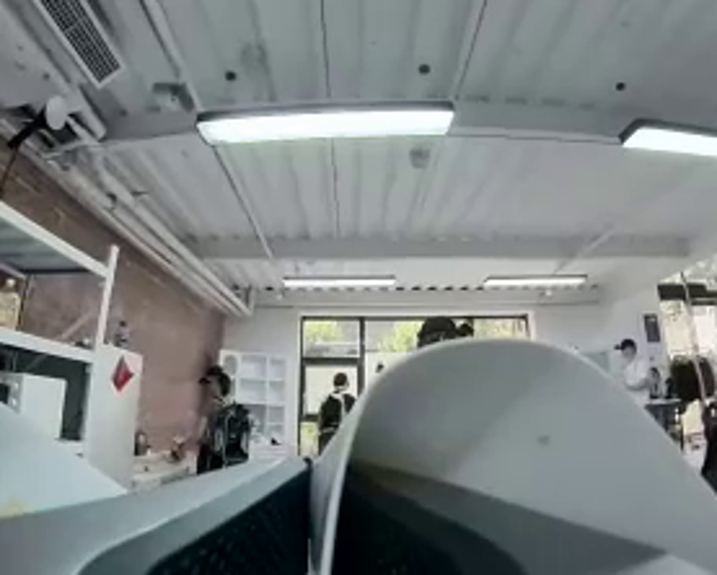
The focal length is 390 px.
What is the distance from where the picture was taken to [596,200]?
3.168 meters

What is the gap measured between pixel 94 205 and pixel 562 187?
352.5cm

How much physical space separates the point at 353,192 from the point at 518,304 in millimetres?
3366

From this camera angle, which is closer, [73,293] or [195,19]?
[195,19]

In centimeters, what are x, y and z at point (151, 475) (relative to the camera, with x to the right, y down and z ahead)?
(-137.6, 128.7, 229.0)

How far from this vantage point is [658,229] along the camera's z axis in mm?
3714

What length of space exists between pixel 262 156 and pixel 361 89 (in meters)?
0.908

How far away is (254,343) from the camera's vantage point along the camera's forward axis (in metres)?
5.100

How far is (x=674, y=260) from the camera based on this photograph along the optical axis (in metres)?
4.111

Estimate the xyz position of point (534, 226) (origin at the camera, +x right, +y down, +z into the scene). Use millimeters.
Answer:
(1728, -586, 3675)

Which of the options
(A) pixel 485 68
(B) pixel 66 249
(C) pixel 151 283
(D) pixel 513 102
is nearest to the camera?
(B) pixel 66 249

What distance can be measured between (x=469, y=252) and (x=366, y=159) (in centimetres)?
172.7

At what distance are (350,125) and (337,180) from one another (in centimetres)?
116.0

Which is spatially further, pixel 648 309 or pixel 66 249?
pixel 648 309

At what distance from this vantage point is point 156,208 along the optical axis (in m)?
3.181

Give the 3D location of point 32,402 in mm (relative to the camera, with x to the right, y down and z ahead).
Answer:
(-1261, 464, 1203)

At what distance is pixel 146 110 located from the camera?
2021mm

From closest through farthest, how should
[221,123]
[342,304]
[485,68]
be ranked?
[221,123] < [485,68] < [342,304]

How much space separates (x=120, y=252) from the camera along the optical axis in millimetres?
2860

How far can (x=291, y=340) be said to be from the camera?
510.4 centimetres

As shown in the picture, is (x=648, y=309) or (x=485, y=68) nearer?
(x=485, y=68)

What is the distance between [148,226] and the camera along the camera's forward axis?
9.050 feet

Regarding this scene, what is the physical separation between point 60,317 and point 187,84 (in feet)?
5.616
